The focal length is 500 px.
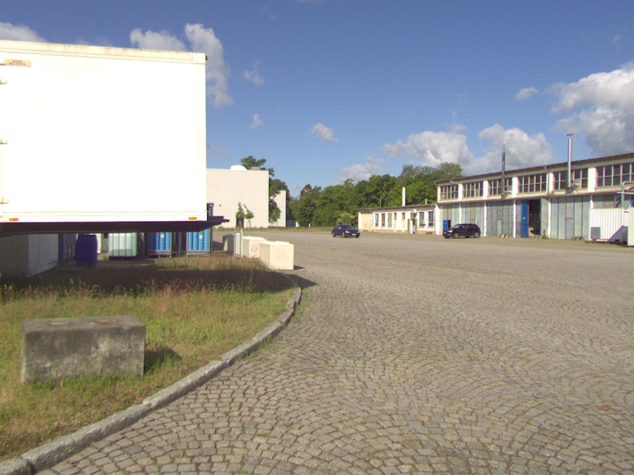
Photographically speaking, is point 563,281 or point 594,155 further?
point 594,155

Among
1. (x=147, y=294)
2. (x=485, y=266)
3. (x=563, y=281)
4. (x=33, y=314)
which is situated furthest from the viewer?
(x=485, y=266)

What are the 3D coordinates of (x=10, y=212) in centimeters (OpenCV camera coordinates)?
(-426, -34, 668)

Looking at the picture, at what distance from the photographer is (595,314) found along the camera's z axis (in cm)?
892

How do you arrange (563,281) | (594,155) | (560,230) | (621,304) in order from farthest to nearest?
(560,230) > (594,155) > (563,281) > (621,304)

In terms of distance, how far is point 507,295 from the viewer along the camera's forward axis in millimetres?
10879

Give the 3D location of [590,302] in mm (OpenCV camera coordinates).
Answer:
(5248, 1215, 10220)

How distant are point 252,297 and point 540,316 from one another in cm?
473

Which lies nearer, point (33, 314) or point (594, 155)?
point (33, 314)

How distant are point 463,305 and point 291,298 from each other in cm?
307

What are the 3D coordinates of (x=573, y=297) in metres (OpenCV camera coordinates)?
(5.28, 1.20, 10.94)

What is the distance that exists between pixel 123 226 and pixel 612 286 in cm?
1175

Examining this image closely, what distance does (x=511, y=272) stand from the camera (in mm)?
16622

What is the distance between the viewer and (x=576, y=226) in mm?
50726

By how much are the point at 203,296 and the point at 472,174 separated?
200 ft

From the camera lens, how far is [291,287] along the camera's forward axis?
34.4ft

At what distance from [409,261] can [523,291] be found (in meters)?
9.85

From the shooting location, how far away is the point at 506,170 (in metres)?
59.3

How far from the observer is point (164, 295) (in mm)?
7428

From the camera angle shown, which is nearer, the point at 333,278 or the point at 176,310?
the point at 176,310

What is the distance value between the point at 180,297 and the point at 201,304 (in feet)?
2.32

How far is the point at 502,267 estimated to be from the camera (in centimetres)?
1846

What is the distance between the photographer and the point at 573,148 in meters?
49.6
